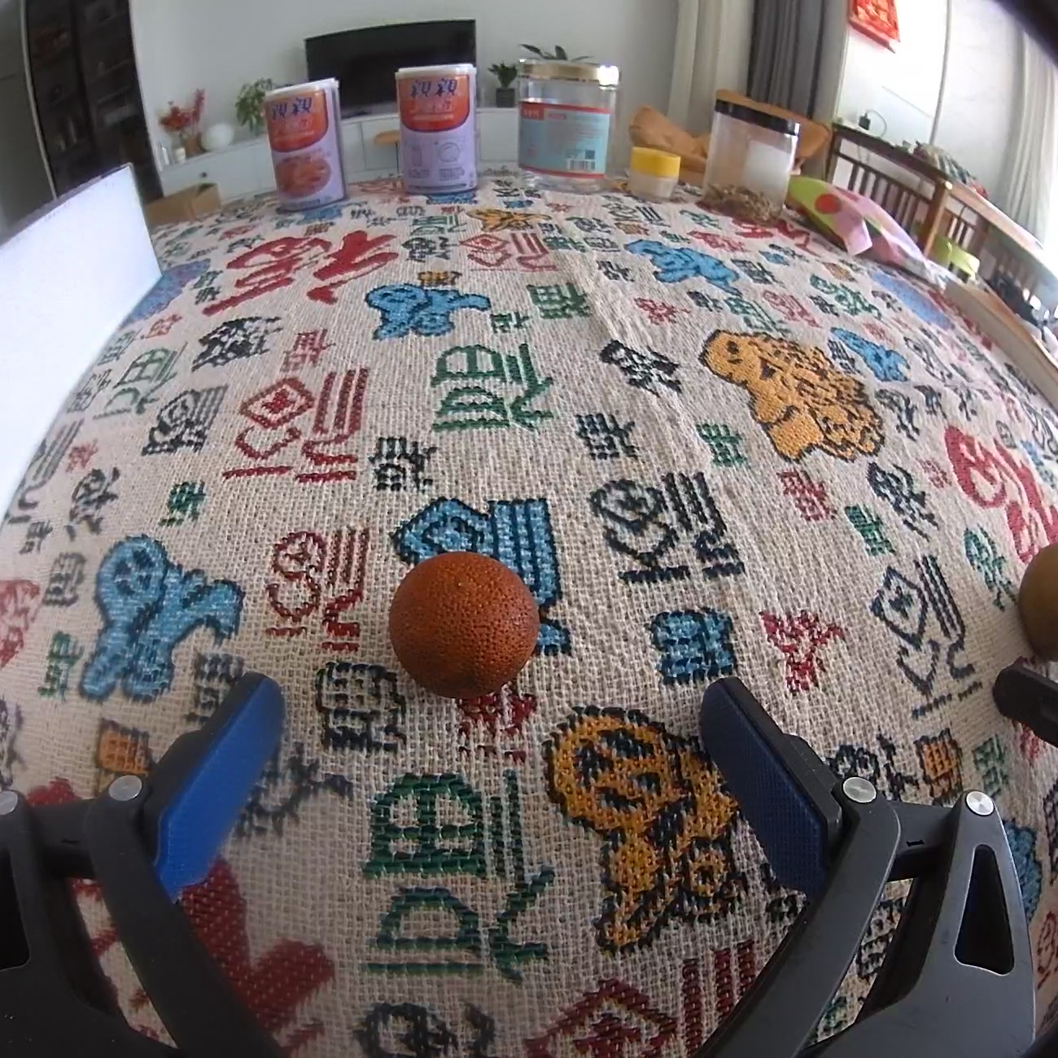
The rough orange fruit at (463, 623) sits 10 cm from the camera.
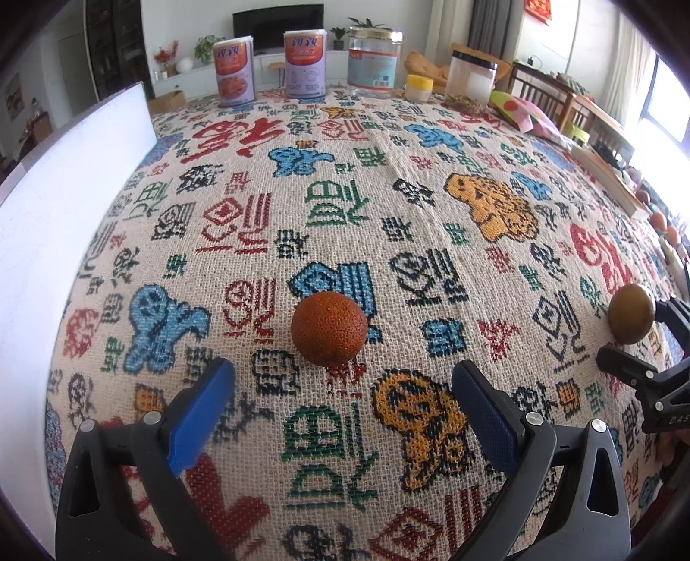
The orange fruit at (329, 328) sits 10 cm from the camera.
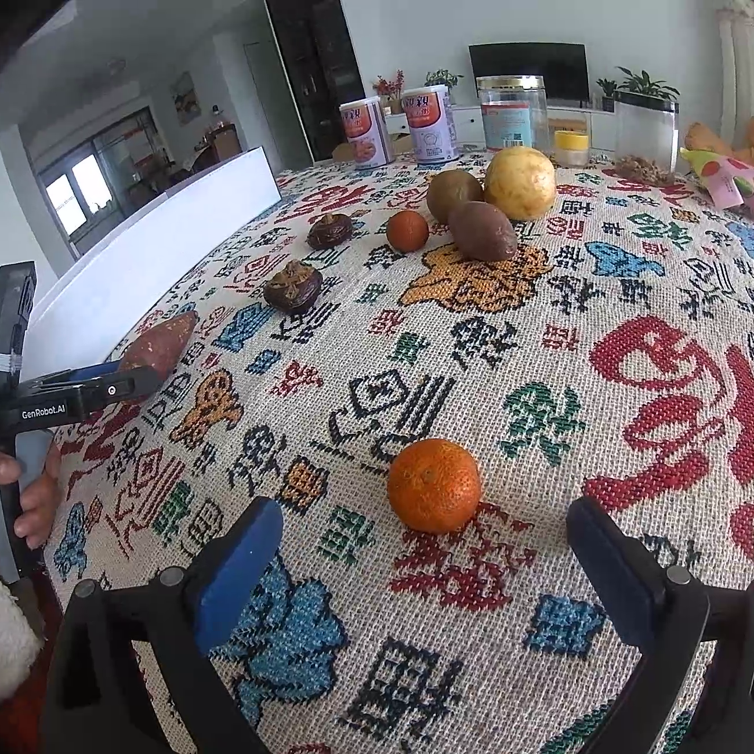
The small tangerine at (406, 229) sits 23 cm from the camera.
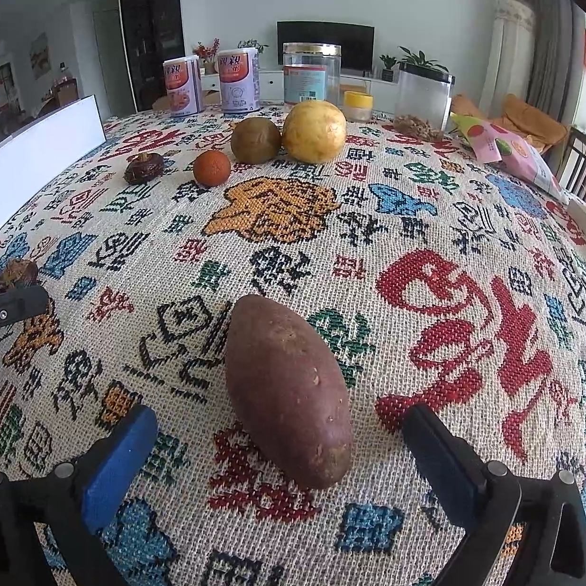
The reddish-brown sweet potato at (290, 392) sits 8 cm from the camera.
